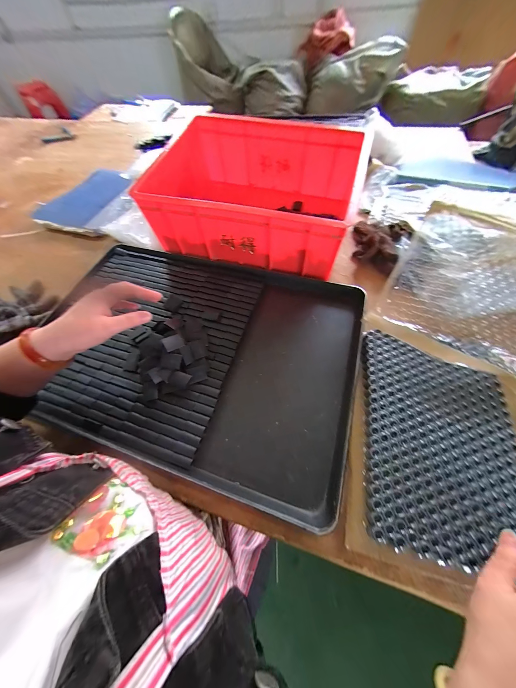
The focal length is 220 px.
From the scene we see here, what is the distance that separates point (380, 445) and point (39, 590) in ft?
1.13

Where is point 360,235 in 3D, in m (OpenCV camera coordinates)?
(0.243, -0.256, 0.526)

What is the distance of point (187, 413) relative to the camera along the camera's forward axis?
0.35 meters

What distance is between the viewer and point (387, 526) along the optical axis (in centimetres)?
25.9

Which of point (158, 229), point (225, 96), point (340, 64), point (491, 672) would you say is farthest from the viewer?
point (225, 96)

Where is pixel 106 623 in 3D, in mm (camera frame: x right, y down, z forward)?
(-84, 154, 123)

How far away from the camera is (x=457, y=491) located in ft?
0.89

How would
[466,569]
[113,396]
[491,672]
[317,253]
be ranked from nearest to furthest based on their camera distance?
[491,672]
[466,569]
[113,396]
[317,253]

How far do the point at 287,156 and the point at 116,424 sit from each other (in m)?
0.67

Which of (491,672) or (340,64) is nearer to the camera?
(491,672)

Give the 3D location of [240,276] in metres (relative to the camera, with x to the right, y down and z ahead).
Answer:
(-0.039, -0.146, 0.482)

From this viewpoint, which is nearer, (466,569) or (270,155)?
(466,569)

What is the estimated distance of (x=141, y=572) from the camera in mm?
161

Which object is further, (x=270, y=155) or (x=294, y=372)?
(x=270, y=155)

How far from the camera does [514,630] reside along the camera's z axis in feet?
0.61

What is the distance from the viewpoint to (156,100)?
1287 millimetres

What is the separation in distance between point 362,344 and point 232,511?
1.064 ft

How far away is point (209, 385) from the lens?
0.37 metres

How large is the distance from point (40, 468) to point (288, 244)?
1.456 feet

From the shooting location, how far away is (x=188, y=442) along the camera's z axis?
0.33m

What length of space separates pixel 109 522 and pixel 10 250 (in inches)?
31.95

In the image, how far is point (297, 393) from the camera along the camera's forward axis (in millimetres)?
366

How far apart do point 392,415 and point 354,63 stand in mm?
2405
